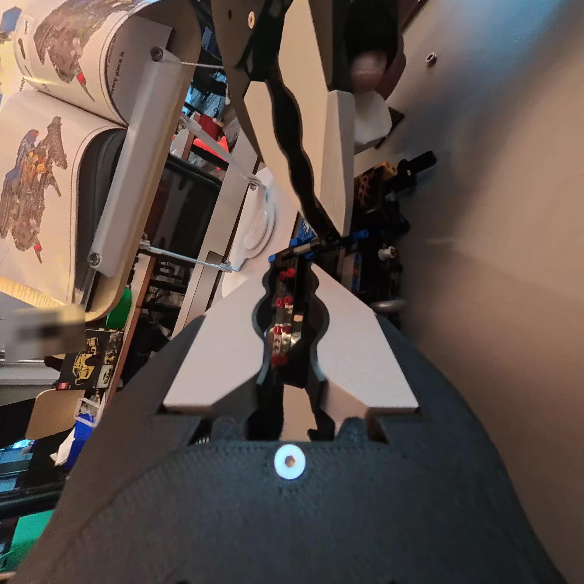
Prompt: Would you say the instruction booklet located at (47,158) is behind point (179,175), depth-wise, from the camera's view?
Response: No.

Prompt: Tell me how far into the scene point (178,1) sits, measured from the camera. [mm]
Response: 225 mm.

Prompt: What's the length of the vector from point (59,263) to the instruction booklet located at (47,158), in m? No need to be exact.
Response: 0.09 m.

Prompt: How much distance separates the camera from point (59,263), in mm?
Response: 221 mm.

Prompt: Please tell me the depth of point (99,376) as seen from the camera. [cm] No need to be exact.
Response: 160 cm.

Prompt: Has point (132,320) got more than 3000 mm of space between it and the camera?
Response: No.

